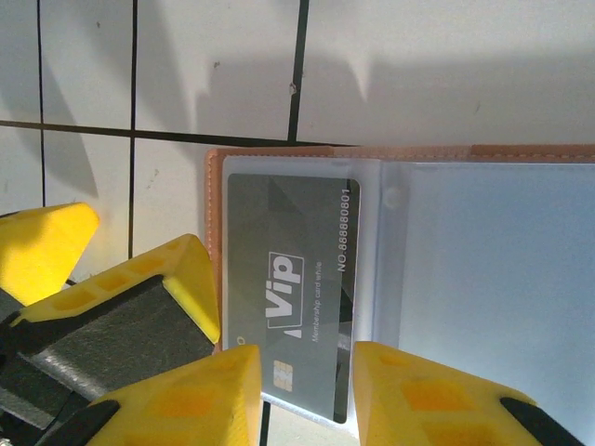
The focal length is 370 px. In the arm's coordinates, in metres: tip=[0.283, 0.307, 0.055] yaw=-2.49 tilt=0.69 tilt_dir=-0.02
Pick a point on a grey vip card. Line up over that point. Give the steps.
Grey vip card: pixel (292, 225)
Spot straight below the gripper: (359, 326)
Offset right in the image ~ -0.024 m
Offset up in the image ~ 0.033 m
Image right, in the arm's axes = (cos(yaw), sin(yaw)) = (cos(-2.49), sin(-2.49)) = (-0.795, -0.606)
Image up, in the arm's axes = (-sin(yaw), cos(yaw)) = (0.606, -0.795)
Move = offset right * image right + offset up * image up = -0.024 * (-0.795, -0.606) + 0.033 * (0.606, -0.795) = (0.039, -0.012) m
New position = tip + move = (0.283, 0.307) + (0.039, -0.012) = (0.322, 0.295) m
Distance to move = sqrt(0.039**2 + (-0.012)**2) = 0.041 m
Already lined up (within 0.02 m)? 0.041 >= 0.02, so no
